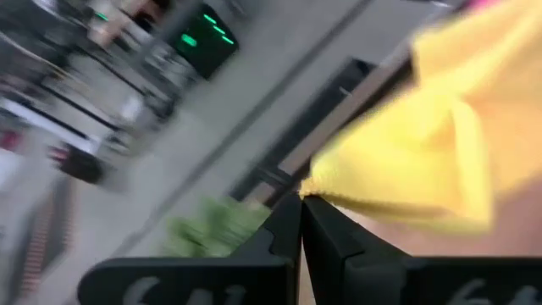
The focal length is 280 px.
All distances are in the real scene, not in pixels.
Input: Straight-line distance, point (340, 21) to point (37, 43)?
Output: Approx. 233.9 cm.
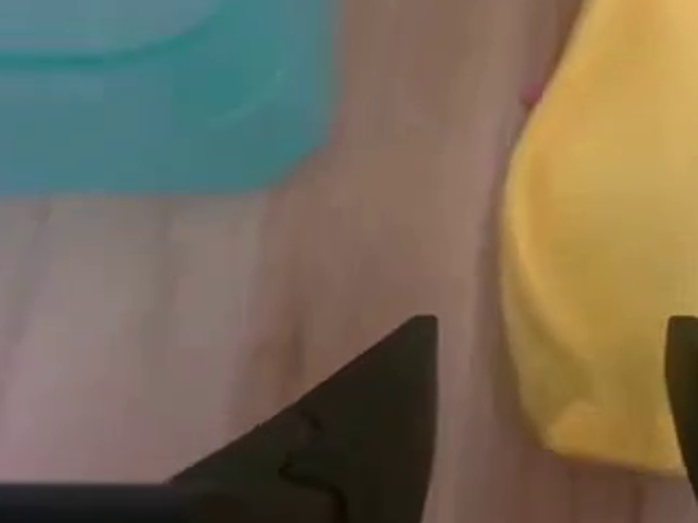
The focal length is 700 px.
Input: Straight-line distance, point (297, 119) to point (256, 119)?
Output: Approx. 0.8 cm.
